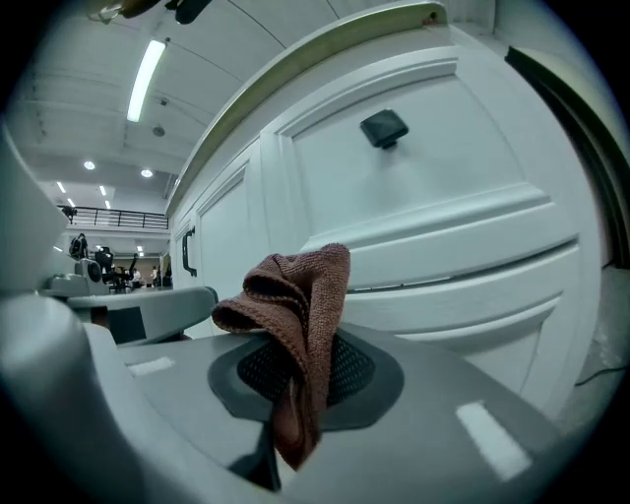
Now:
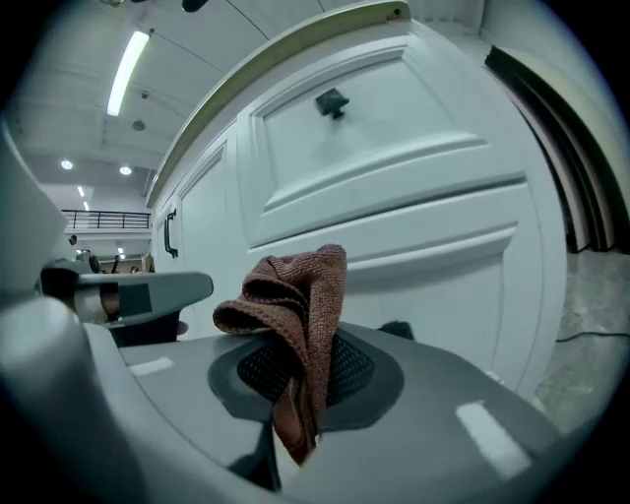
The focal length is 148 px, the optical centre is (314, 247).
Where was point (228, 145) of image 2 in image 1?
[251, 166]
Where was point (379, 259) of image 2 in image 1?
[429, 332]
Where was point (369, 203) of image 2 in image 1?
[429, 270]
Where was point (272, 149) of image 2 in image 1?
[305, 179]
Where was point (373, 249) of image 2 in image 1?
[425, 322]
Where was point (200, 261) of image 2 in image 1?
[220, 287]
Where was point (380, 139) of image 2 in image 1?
[443, 184]
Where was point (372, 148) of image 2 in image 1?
[434, 195]
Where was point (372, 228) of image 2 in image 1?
[428, 300]
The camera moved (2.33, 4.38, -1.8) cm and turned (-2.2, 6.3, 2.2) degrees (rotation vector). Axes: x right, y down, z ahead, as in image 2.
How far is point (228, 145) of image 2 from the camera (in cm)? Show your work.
Same point in image 1: (251, 166)
Lens distortion: too large to triangulate
Estimated depth ≈ 19.1 cm
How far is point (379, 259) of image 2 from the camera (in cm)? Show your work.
Same point in image 1: (429, 332)
Lens distortion: too large to triangulate
Estimated depth ≈ 10.7 cm
